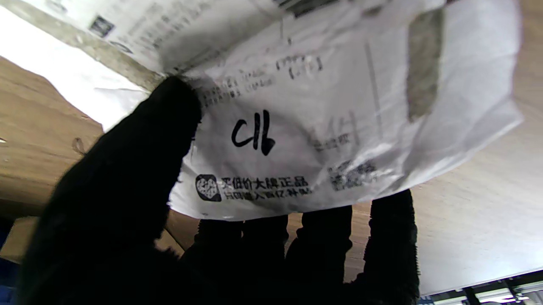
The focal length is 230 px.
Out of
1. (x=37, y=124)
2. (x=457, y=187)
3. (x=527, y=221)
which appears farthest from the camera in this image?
(x=527, y=221)

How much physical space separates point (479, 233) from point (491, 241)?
33mm

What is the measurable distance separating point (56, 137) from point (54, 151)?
0.01 meters

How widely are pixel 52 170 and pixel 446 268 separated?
0.40 metres

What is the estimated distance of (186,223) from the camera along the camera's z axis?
192 mm

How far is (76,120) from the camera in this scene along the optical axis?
4.33 inches

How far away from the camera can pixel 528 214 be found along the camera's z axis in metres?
0.17

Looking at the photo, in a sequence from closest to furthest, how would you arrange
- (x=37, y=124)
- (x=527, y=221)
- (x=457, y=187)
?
(x=37, y=124) < (x=457, y=187) < (x=527, y=221)

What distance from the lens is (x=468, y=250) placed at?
23.2 cm

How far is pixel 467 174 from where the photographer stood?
133 mm

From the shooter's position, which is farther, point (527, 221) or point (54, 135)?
point (527, 221)

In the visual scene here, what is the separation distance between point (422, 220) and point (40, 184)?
270 mm

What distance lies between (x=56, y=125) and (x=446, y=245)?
31.2cm

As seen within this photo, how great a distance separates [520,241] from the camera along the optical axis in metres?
0.21

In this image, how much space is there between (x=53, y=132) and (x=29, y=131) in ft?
0.04

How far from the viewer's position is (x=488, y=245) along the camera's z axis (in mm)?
221

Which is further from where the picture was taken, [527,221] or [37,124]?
[527,221]

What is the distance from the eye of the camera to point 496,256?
24.4cm

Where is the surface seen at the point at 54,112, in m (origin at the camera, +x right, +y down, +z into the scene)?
(-0.095, -0.021, 0.105)

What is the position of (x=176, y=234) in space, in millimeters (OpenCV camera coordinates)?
(-76, 71, 210)

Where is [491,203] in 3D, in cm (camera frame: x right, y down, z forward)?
(16.0, 3.3, 15.9)

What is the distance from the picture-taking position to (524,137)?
0.361 ft

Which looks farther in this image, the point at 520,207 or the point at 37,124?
the point at 520,207
